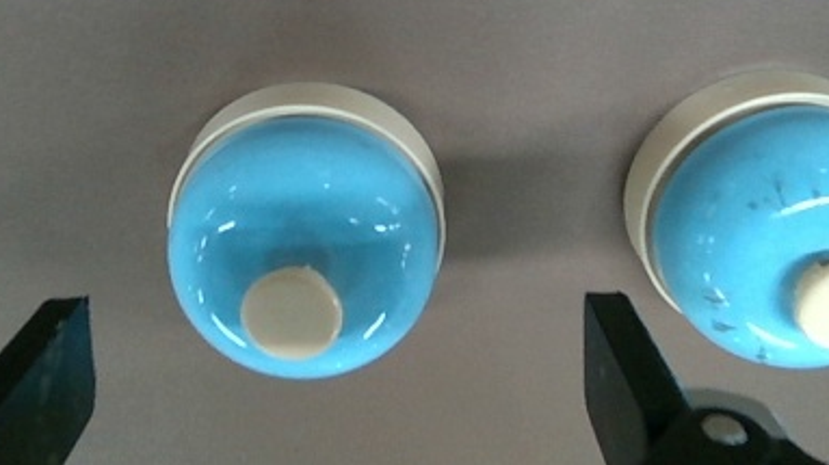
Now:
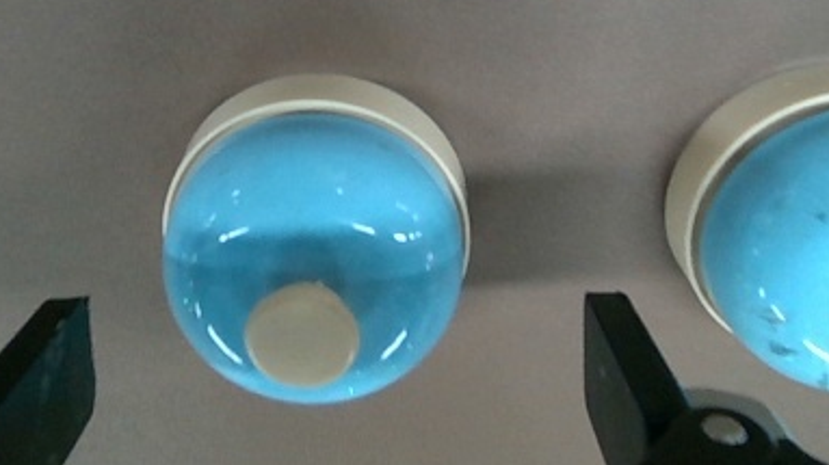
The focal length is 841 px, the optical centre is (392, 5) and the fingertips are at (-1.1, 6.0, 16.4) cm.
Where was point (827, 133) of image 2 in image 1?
[761, 131]
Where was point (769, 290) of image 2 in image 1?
[712, 274]
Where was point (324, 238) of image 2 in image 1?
[312, 228]
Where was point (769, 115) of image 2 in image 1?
[713, 116]
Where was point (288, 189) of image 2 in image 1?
[280, 184]
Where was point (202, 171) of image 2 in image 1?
[203, 169]
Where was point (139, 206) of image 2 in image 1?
[146, 202]
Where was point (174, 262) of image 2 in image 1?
[178, 252]
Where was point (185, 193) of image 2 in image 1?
[187, 189]
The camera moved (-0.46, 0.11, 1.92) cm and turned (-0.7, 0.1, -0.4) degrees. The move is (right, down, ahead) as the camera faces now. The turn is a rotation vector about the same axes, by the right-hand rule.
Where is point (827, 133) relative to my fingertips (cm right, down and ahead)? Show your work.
Match in image 1: (761, 131)
Lens distortion: small
Without the rotation = (761, 131) rotated by (0.7, -0.1, 0.4) degrees = (758, 123)
Parallax in x = 758 - 827 = -69 px
Pixels from centre = 758 - 392 = 366 px
Depth = (focal length * move right - pixels from centre * move ahead) / parallax = (841 * (-0.46) - 366 * 1.92) / (-69) = (-386.86 - 702.72) / (-69) = -1089.58 / (-69) = 15.8 cm
Right of the camera = (x - centre x) * depth / focal length = (827 - 392) * 15.8 / 841 = 8.2 cm
Down from the camera = (y - centre y) * depth / focal length = (133 - 5) * 15.8 / 841 = 2.4 cm
From the fingertips = (right, down, depth) - fingertips = (8.2, 2.4, 15.8) - (-1.1, 6.0, 16.4) = (9.3, -3.6, -0.6) cm
Would closing now pinch that exact spot? no
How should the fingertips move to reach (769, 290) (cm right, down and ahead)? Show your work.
Match in image 1: (712, 274)
Lens distortion: small
Without the rotation = (712, 274) rotated by (0.7, -0.1, 0.4) degrees = (707, 265)
Parallax in x = 707 - 769 = -62 px
Pixels from centre = 707 - 392 = 315 px
Depth = (focal length * move right - pixels from centre * move ahead) / parallax = (841 * (-0.46) - 315 * 1.92) / (-62) = (-386.86 - 604.8) / (-62) = -991.66 / (-62) = 16.0 cm
Right of the camera = (x - centre x) * depth / focal length = (769 - 392) * 16.0 / 841 = 7.2 cm
Down from the camera = (y - centre y) * depth / focal length = (290 - 5) * 16.0 / 841 = 5.4 cm
From the fingertips = (right, down, depth) - fingertips = (7.2, 5.4, 16.0) - (-1.1, 6.0, 16.4) = (8.3, -0.6, -0.4) cm
Would closing now pinch that exact spot? no
